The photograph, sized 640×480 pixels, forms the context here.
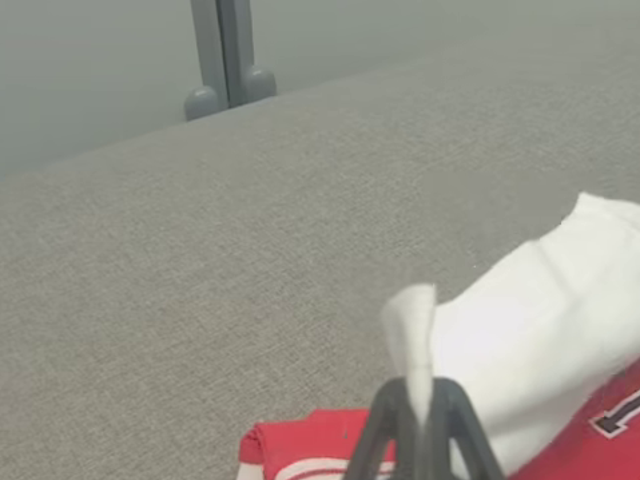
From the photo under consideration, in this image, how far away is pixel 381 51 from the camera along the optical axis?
868 millimetres

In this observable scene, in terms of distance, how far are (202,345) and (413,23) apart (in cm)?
69.6

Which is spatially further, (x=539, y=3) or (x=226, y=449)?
(x=539, y=3)

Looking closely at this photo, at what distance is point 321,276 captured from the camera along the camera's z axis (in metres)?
0.305

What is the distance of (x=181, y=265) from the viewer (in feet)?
1.037

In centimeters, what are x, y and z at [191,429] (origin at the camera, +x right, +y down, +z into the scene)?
(-4.7, 7.0, 24.3)

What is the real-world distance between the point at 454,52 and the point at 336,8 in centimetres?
31.4

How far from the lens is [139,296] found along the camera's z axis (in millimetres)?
301

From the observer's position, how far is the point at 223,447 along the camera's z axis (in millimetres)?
237

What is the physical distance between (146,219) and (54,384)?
0.107 meters

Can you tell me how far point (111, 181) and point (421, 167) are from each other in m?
0.168

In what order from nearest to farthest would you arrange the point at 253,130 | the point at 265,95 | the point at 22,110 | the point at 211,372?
1. the point at 211,372
2. the point at 253,130
3. the point at 22,110
4. the point at 265,95

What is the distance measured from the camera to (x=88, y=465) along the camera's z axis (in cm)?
23.5

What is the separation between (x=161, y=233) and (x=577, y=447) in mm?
219

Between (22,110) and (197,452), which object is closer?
(197,452)

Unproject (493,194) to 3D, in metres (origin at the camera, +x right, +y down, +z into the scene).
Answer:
(0.094, -0.025, 0.357)

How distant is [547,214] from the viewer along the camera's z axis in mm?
343

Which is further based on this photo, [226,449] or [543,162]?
[543,162]

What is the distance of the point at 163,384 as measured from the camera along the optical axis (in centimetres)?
26.1

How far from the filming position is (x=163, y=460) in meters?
0.234

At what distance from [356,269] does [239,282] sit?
2.07 inches

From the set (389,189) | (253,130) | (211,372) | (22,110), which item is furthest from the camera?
(22,110)

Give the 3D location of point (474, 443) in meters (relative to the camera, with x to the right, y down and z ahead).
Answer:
(0.021, 0.028, 0.086)
